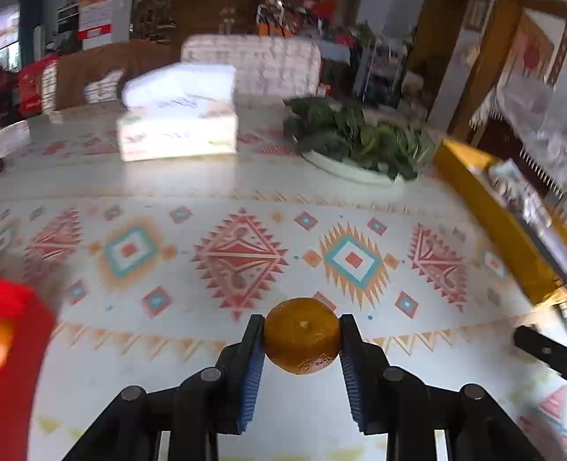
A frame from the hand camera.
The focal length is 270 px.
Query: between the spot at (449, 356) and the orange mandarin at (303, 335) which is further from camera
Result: The spot at (449, 356) is further away.
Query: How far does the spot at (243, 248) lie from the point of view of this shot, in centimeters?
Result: Somewhere near 21.1 cm.
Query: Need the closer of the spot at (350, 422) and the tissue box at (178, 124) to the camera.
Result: The spot at (350, 422) is nearer.
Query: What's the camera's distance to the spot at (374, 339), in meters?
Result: 0.166 m.
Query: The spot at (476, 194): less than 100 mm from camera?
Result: No.
